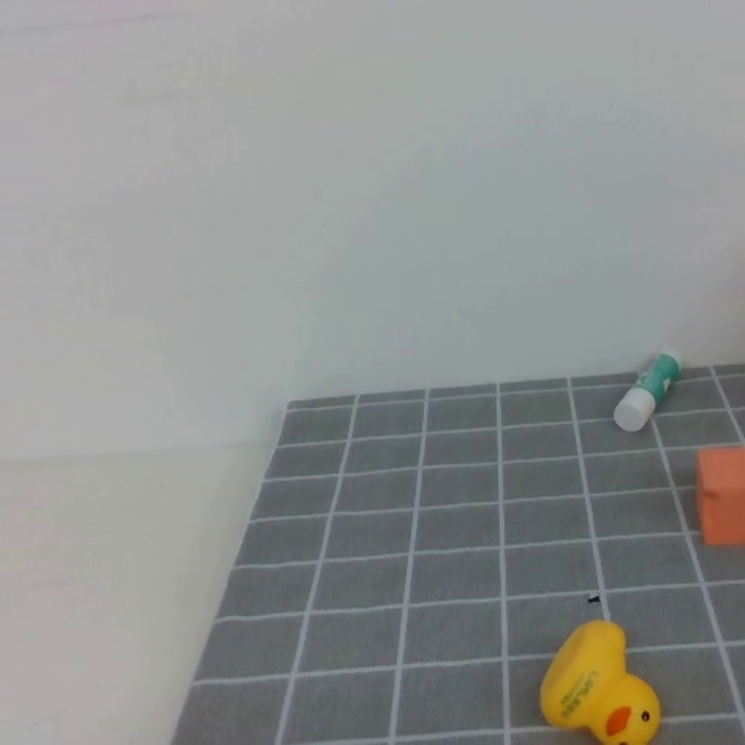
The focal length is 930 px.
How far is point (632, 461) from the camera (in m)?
0.57
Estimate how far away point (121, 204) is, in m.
0.61
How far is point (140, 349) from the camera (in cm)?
65.6
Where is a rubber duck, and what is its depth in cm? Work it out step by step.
Position in the image: (592, 691)
Edges: (552, 663), (659, 701)
Apparent size = √((659 − 552)² + (701 − 663)²) = 114 px
Real size ≈ 4.6 cm
Distance from the camera = focal length × real size ÷ apparent size = 930 × 4.6 ÷ 114 = 37.5 cm
